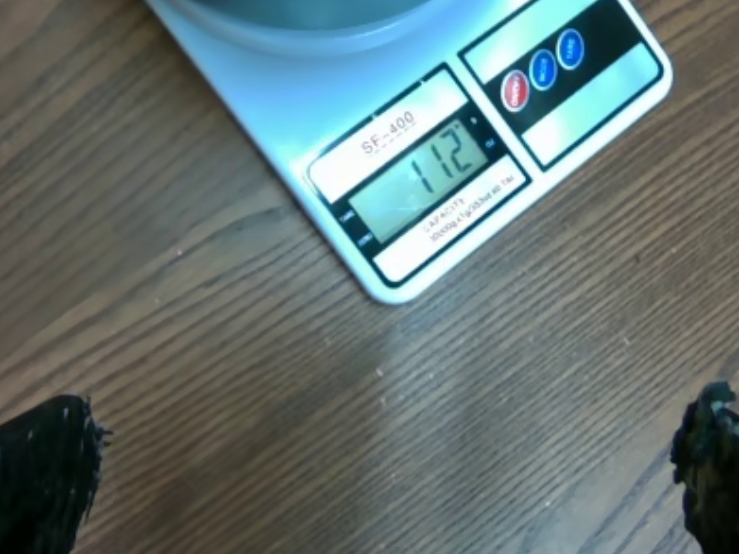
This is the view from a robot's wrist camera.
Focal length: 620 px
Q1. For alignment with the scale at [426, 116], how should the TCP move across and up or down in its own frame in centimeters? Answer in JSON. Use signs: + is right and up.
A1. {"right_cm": 1.1, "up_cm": 0.5}

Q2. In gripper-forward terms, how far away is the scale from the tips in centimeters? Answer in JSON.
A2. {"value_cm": 14.9}

